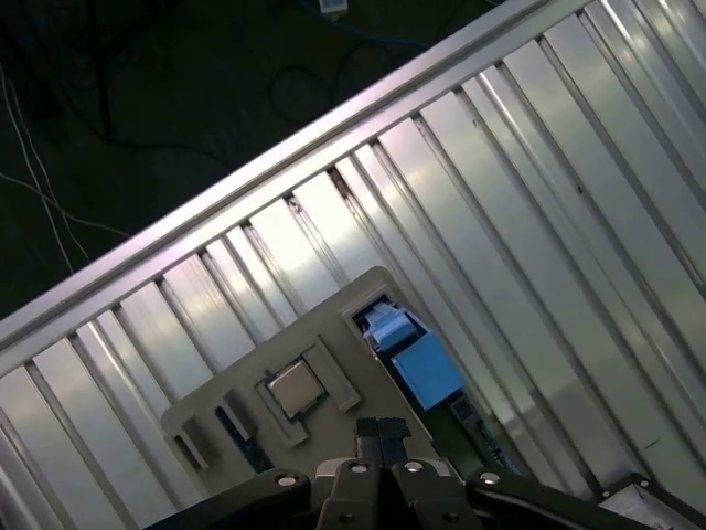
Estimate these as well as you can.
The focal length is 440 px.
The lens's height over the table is 34.4 cm.
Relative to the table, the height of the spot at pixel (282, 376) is 1.9 cm.
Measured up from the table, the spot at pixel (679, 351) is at 0.0 cm.
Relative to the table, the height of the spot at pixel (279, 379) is 1.9 cm.
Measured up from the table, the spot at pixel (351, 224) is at 0.0 cm.
